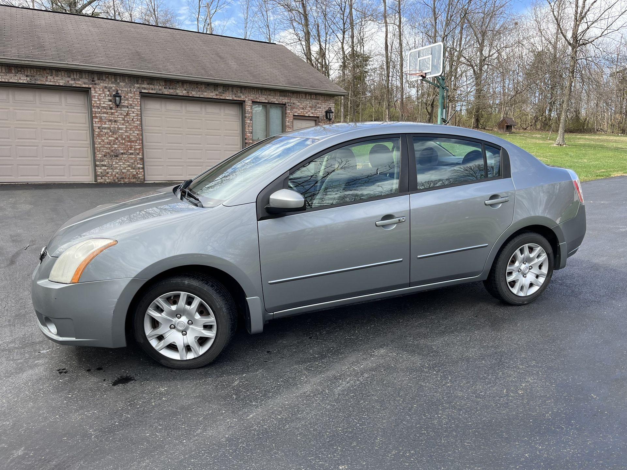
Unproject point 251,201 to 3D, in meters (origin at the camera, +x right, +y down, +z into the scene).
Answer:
(-0.45, -0.24, 3.55)

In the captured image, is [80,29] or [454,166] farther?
[80,29]

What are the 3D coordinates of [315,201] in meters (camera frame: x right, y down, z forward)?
(0.02, -0.26, 3.73)

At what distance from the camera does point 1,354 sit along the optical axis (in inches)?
147

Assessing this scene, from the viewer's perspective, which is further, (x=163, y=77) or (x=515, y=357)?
(x=163, y=77)

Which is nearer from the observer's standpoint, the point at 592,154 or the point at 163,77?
the point at 163,77

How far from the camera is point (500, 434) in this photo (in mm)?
2699

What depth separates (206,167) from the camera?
16391mm

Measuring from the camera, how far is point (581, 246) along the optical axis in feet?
22.4

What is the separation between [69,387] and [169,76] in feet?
44.8

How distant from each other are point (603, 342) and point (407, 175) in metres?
2.02

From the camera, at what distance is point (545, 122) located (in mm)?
50656

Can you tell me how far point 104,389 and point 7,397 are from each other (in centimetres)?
59

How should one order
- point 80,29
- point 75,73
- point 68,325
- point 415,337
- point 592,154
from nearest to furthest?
point 68,325
point 415,337
point 75,73
point 80,29
point 592,154

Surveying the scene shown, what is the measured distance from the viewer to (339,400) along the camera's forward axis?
3.07 m

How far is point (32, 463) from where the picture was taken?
247cm

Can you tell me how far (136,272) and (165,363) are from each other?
27.5 inches

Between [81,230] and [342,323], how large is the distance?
2235mm

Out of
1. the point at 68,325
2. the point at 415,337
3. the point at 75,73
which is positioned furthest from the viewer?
the point at 75,73

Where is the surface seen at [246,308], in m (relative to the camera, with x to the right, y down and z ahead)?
(-0.49, 0.54, 3.59)

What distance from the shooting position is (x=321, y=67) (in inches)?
1384

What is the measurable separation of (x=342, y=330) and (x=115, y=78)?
13.4m

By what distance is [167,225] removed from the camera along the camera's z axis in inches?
133
